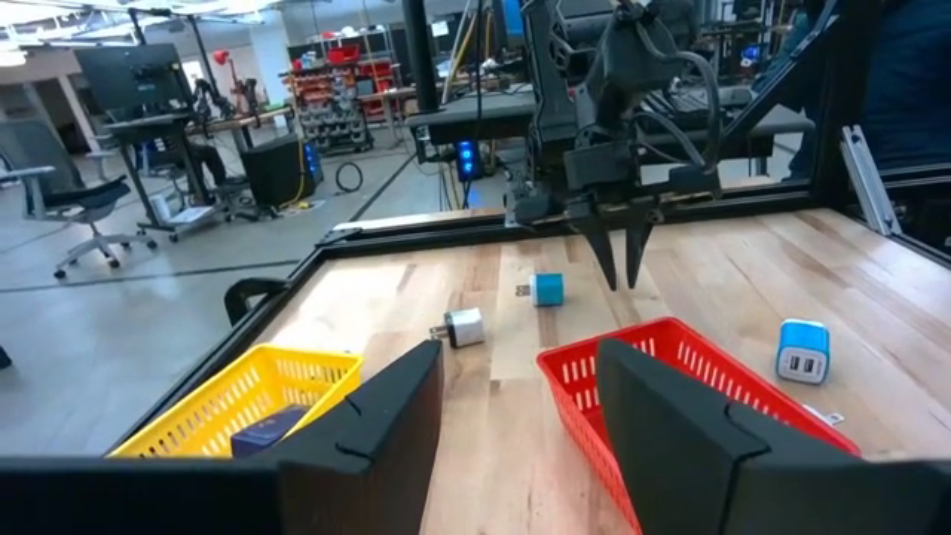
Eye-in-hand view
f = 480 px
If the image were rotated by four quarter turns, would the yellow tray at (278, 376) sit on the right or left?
left

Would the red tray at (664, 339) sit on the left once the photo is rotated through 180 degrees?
yes

